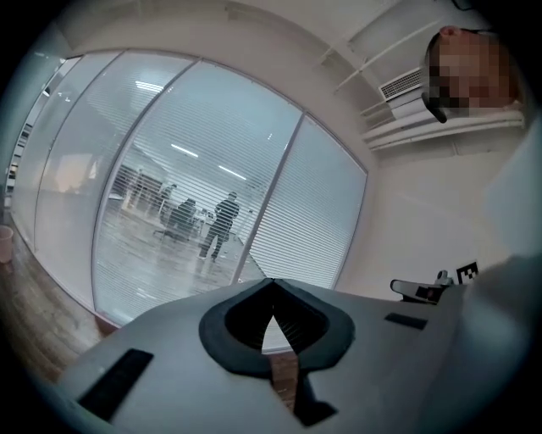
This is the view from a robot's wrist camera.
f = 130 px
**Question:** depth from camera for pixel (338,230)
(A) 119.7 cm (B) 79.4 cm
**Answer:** A

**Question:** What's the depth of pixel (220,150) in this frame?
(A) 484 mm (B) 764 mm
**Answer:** B

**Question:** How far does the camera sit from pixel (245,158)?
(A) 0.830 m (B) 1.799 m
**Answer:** A

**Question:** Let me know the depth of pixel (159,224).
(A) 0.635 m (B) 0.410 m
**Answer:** A

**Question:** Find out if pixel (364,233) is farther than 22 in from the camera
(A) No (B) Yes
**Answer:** B

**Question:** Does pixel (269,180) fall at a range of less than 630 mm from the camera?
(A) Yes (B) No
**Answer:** B

